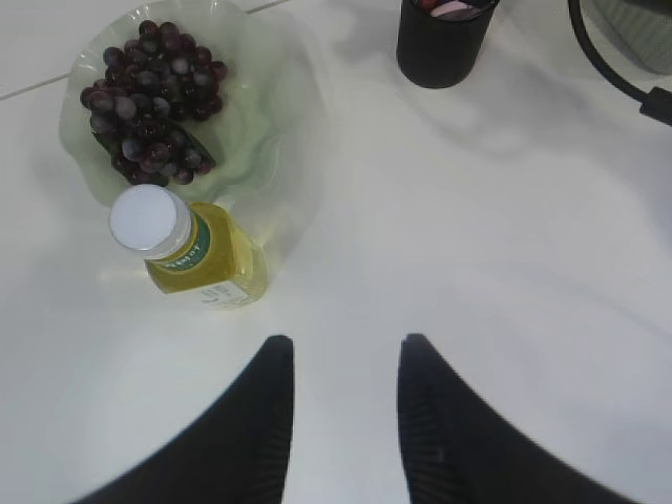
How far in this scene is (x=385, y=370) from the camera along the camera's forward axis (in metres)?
0.454

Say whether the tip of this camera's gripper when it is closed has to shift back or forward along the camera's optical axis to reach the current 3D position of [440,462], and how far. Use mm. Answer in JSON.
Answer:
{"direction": "back", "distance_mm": 41}

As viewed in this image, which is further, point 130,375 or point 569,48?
point 569,48

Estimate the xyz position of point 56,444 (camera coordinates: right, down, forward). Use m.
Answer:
(-0.243, 0.183, 0.453)

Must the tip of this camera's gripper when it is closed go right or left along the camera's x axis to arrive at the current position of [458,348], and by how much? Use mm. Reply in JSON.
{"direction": "right", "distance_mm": 105}

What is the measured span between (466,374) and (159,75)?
383 millimetres

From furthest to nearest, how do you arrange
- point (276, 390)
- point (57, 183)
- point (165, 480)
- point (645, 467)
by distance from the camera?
1. point (57, 183)
2. point (645, 467)
3. point (276, 390)
4. point (165, 480)

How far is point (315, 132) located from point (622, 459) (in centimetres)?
39.2

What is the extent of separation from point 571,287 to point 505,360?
89 mm

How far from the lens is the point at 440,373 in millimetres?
98

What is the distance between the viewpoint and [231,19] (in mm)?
500

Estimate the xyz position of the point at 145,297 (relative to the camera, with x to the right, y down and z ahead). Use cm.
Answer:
(-17.7, 5.8, 48.1)

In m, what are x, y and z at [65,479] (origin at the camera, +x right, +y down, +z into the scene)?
(-0.232, 0.210, 0.446)

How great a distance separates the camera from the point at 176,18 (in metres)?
0.505

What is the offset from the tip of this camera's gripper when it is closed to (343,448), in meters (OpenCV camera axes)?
(0.004, 0.150, 0.320)

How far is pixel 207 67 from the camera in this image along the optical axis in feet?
1.615

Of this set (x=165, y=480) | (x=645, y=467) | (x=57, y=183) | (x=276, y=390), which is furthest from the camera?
(x=57, y=183)

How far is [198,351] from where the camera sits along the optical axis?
0.467 metres

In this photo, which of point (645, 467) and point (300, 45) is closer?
point (645, 467)

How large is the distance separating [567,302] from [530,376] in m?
0.073

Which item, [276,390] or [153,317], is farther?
[153,317]

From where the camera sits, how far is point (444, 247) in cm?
47.7

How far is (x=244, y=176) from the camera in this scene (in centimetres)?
48.3

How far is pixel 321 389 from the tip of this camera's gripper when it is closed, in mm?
349

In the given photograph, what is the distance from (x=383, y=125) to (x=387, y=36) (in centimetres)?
10.0

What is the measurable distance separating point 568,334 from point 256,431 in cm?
43.5

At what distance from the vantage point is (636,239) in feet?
1.543
